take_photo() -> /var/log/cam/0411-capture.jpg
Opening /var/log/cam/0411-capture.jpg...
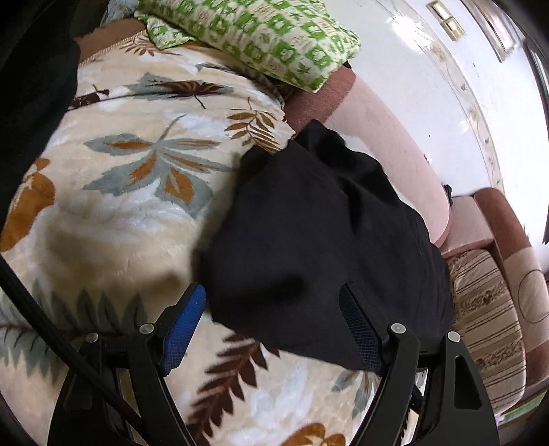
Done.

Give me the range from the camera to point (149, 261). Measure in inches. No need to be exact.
It's roughly 5 inches from the lens.
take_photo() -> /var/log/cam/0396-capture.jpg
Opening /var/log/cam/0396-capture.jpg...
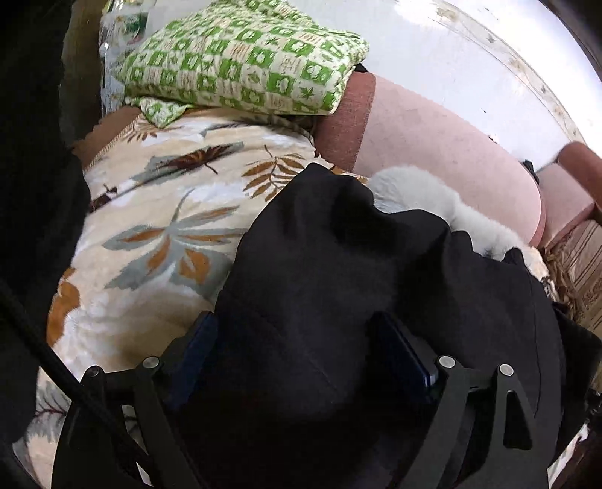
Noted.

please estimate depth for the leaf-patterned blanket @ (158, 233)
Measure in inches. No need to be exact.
8 inches or so.
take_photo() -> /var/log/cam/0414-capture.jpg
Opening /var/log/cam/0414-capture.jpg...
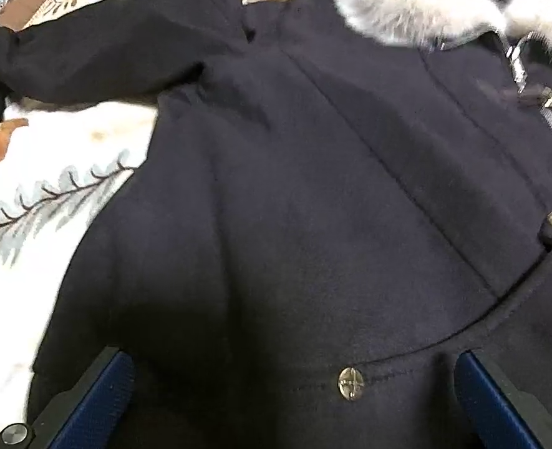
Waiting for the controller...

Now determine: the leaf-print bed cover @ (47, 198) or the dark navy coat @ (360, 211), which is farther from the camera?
It's the leaf-print bed cover.
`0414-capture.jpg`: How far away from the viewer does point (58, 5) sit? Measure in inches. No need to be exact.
18 inches.
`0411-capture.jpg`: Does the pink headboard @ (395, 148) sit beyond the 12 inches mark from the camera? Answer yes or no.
Yes
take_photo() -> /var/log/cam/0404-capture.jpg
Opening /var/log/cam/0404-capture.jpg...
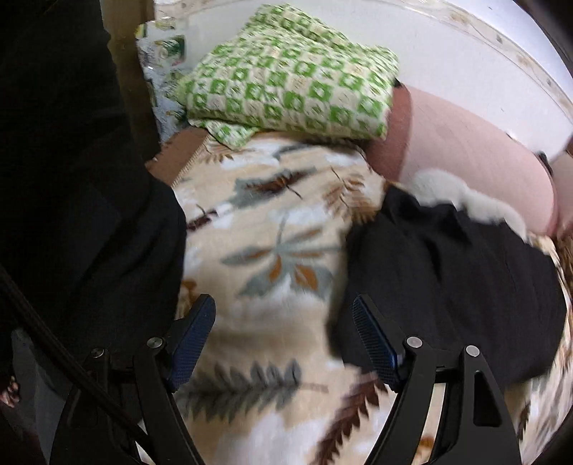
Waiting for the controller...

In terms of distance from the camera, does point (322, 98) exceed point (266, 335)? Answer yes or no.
Yes
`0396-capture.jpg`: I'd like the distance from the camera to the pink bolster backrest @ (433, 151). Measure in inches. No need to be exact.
Maybe 16 inches.
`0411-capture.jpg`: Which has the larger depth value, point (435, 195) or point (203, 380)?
Point (435, 195) is further.
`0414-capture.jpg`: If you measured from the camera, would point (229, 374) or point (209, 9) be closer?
Point (229, 374) is closer.
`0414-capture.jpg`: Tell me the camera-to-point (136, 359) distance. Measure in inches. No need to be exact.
Approximately 4 inches.
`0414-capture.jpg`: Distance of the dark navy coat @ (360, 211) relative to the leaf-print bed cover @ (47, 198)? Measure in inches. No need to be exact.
I get 7 inches.
